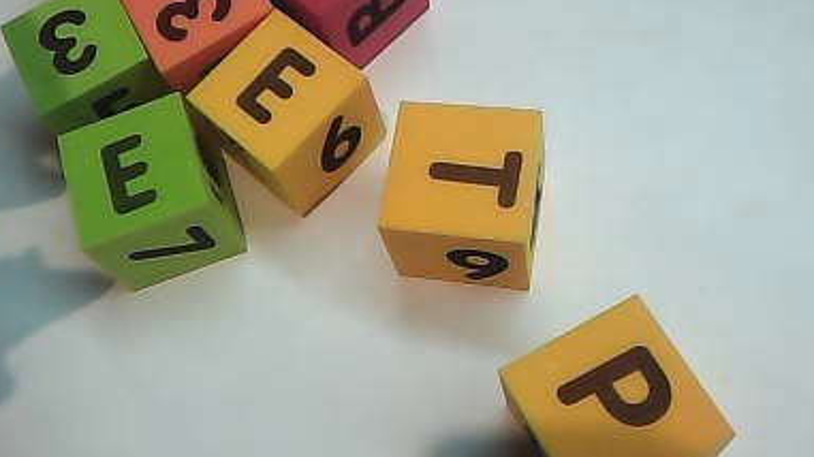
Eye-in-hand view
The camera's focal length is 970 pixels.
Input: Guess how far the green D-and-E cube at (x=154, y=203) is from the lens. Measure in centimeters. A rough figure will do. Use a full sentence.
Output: From the lens, the green D-and-E cube at (x=154, y=203) is about 35 cm away.
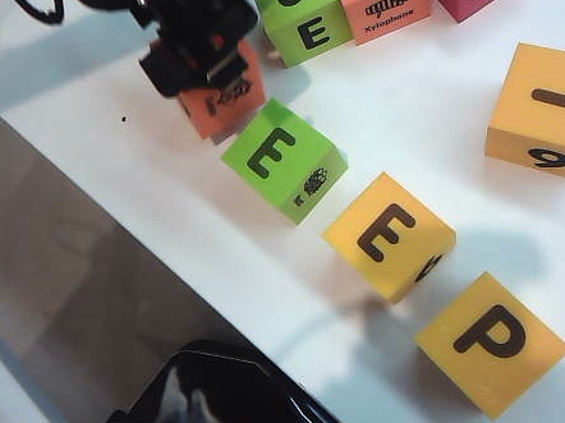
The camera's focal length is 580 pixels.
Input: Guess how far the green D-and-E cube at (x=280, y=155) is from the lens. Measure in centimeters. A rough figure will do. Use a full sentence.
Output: From the lens, the green D-and-E cube at (x=280, y=155) is about 34 cm away.
